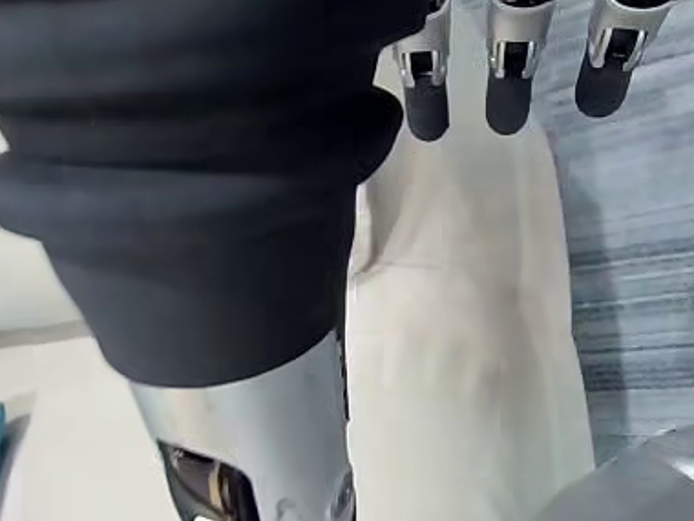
How far would I have to move to get from point (163,403) to point (665,425) in a straight line?
A) 18 cm
B) 10 cm
C) 32 cm
D) 59 cm
D
What is the distance between the camera and point (665,425)?
A) 34 cm
B) 53 cm
B
Give me the difference in range between point (629,439) and point (419,72), the first being farther.
A) 39 cm
B) 20 cm
A
Which sits further from the lens, point (607,33) or point (276,481)?
A) point (276,481)
B) point (607,33)
B
depth of point (269,472)
A) 37 cm
B) 9 cm
C) 18 cm
B
i need the depth for point (163,403)
A) 2 cm
B) 8 cm
C) 1 cm
D) 4 cm
B
Tell me the distance between point (629,439) and point (269,472).
A) 39 cm
B) 58 cm
B
